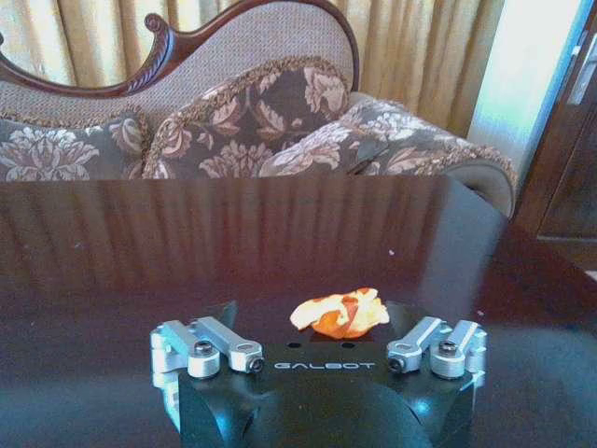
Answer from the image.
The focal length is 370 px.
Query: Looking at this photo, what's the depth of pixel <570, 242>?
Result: 1.68 metres.
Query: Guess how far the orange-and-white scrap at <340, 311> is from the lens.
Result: 0.22 metres.
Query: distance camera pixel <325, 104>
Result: 1.30 metres.
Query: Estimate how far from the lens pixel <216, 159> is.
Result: 1.28 metres.
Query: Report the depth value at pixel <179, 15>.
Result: 1.78 metres.
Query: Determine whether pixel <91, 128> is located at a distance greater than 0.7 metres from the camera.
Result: Yes.
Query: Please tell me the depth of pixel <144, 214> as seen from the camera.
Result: 0.35 metres.
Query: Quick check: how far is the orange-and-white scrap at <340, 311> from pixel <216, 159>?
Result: 1.13 metres.
